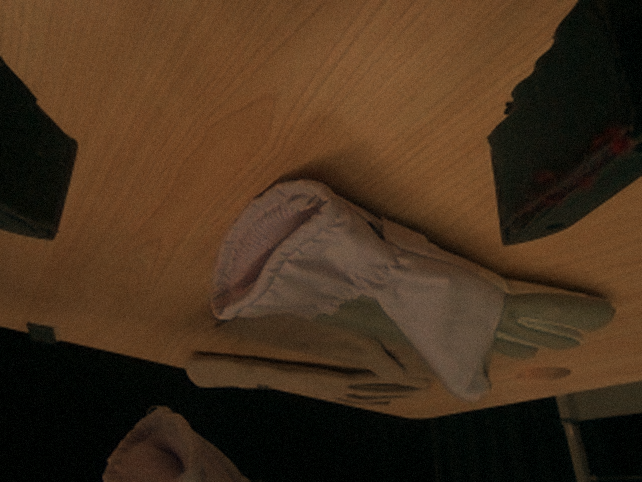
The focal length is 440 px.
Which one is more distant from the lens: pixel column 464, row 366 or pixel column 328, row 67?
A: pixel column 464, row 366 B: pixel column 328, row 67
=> A
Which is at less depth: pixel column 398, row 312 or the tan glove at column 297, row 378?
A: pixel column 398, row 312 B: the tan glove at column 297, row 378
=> A
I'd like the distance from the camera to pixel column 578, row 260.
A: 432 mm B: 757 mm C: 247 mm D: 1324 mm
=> C
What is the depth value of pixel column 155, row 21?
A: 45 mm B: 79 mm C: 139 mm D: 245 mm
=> C
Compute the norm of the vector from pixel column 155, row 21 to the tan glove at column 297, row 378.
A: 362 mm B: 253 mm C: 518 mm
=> A
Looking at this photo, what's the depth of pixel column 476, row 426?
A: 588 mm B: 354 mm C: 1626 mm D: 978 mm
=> D
